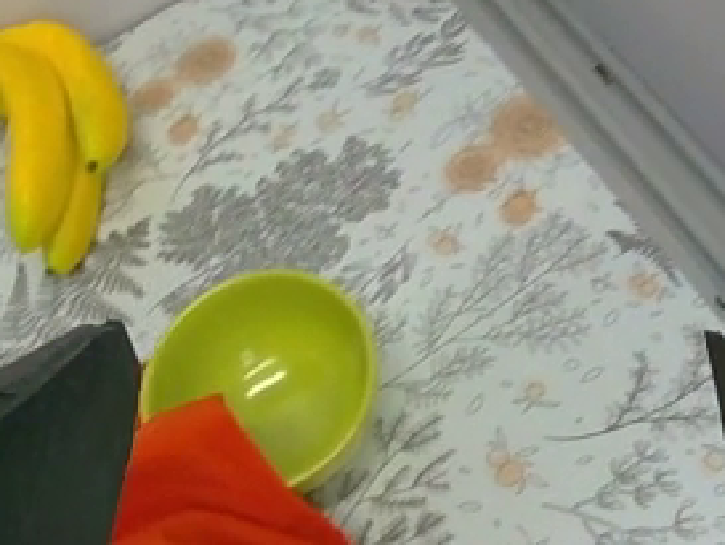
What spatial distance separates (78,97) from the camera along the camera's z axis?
1.974 ft

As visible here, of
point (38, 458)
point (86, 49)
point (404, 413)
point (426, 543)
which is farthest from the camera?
point (86, 49)

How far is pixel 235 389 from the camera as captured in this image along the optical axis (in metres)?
0.510

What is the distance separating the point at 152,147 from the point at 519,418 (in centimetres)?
29.0

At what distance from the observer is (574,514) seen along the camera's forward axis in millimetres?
463

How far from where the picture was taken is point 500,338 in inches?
20.30

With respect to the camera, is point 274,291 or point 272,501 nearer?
point 272,501

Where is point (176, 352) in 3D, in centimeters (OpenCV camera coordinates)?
(-8.7, 3.7, 49.8)

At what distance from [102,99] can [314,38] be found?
139 millimetres

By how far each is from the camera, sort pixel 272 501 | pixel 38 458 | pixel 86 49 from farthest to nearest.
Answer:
1. pixel 86 49
2. pixel 272 501
3. pixel 38 458

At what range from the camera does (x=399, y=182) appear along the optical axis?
22.84 inches

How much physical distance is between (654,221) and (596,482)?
14.8 centimetres

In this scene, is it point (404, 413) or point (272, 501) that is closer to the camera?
point (272, 501)

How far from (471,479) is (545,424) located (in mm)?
44

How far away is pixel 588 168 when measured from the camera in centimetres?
55.2

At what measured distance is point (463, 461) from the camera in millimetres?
489

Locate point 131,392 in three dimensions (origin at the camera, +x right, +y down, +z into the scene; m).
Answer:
(-0.033, 0.017, 0.152)

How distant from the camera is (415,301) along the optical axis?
53.9 cm

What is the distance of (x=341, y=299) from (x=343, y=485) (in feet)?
0.297

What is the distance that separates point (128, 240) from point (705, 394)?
0.331 meters

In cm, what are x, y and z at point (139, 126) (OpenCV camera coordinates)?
(-13.8, -9.1, 65.2)

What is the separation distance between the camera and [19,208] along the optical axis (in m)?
0.561
